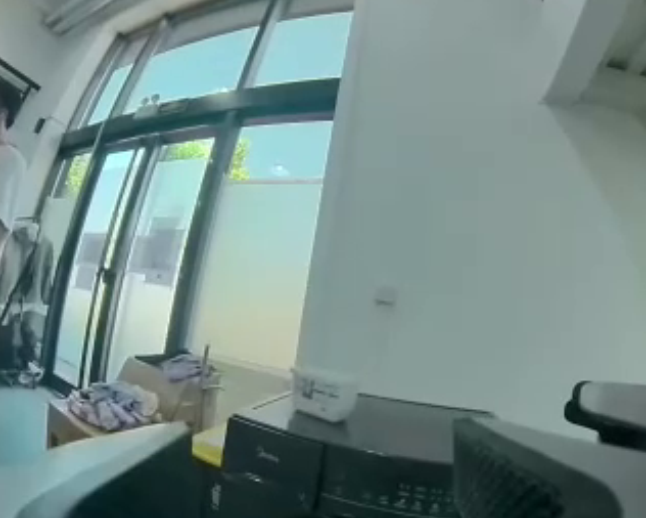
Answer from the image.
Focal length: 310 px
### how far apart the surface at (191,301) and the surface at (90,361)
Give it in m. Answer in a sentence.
The straight-line distance between the surface at (191,301) and the surface at (90,361) is 1.117 m.

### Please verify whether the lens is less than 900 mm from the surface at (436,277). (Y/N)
N.

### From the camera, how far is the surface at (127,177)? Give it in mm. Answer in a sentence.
The estimated depth of the surface at (127,177) from the camera is 2383 mm.

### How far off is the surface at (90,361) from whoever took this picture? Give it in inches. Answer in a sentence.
The distance between the lens and the surface at (90,361) is 79.8 in.

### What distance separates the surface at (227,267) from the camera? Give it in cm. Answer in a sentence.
Along the camera's viewing axis, the surface at (227,267) is 189.3 cm out.

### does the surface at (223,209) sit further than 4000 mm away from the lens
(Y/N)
N.

